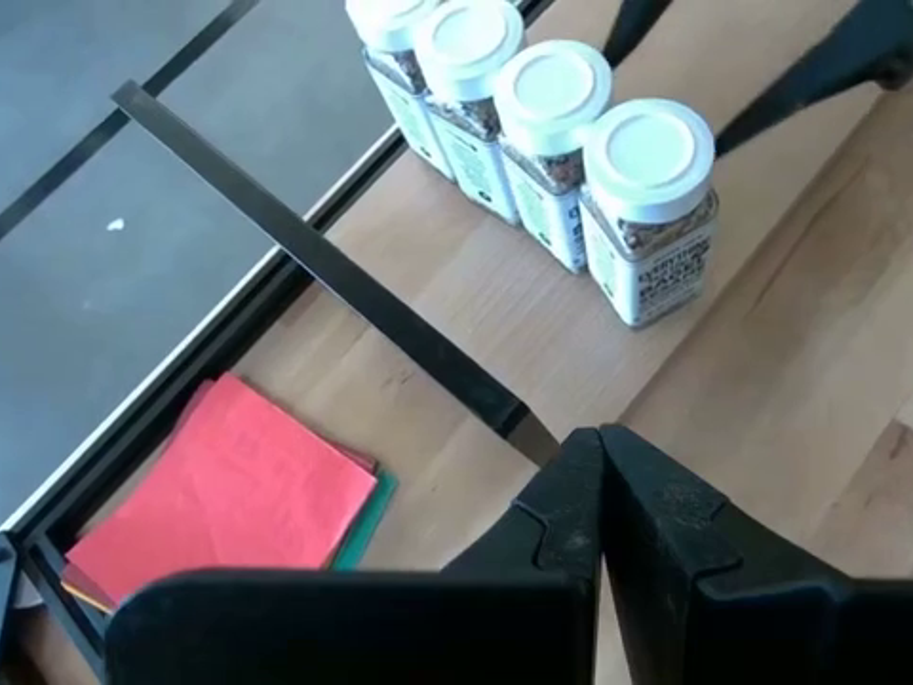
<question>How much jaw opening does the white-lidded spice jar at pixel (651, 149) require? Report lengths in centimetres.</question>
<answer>5.0 centimetres</answer>
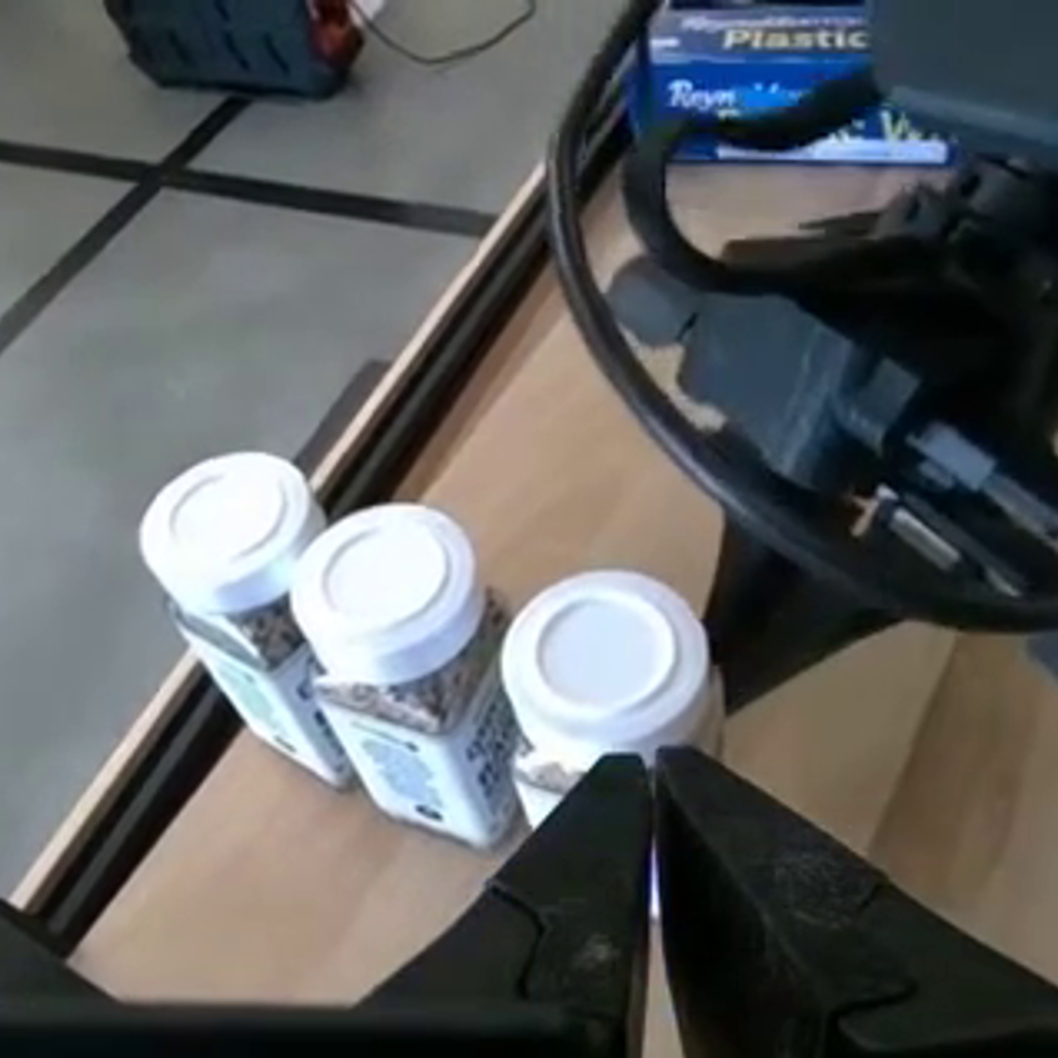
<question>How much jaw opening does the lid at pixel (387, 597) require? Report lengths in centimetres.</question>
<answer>4.2 centimetres</answer>
